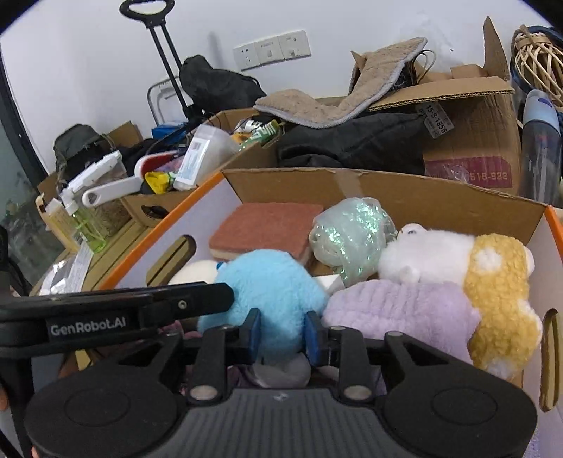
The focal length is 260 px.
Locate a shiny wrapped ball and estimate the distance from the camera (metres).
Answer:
[348,232], 0.178 metres

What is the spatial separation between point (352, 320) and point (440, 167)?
0.29m

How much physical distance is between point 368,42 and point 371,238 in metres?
0.66

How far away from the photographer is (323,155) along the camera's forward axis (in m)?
0.28

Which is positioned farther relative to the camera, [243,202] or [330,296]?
[243,202]

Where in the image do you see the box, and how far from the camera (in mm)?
[387,190], 202 mm

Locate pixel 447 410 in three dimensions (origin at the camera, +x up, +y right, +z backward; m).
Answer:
(-0.035, 0.037, -0.042)

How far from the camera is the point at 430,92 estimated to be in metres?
0.24

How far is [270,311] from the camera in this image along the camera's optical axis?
14.2 centimetres

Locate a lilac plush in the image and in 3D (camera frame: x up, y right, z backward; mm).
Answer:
[397, 310], at (-30, 62, -129)

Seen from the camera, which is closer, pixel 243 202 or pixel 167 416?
pixel 167 416

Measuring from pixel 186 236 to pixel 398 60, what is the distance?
399 mm

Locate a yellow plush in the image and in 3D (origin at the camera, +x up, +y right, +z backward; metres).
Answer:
(499, 292), at (-0.022, 0.127, -0.113)

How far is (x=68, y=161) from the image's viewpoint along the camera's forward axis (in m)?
0.97

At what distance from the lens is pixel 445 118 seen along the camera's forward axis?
281 millimetres

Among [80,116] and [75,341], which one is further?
[80,116]

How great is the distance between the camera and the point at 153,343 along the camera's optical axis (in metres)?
0.08

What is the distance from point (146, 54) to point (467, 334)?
1275 mm

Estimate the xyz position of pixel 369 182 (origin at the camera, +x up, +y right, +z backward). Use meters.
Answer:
(0.060, 0.073, -0.204)

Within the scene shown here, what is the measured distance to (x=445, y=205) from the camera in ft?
0.59

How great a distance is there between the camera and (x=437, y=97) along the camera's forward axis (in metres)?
0.22

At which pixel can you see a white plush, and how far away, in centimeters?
(422, 257), 15.4 centimeters
